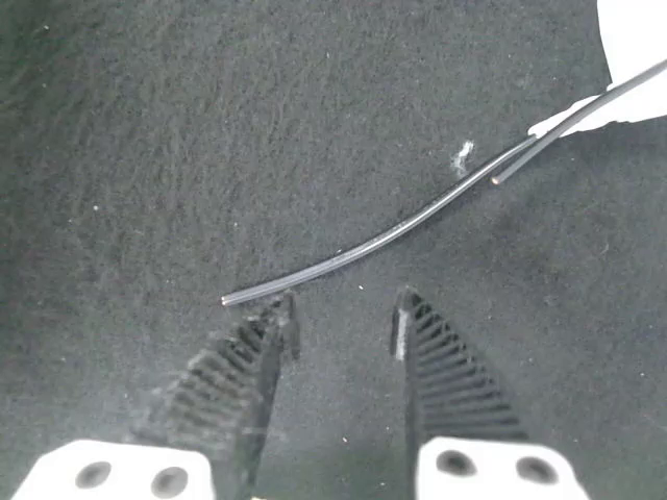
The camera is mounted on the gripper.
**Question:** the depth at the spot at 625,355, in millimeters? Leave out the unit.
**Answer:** 194

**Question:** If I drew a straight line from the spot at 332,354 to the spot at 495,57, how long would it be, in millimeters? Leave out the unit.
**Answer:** 126

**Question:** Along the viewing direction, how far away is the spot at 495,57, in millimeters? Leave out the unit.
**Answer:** 172

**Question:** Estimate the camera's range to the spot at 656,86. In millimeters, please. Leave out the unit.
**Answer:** 170

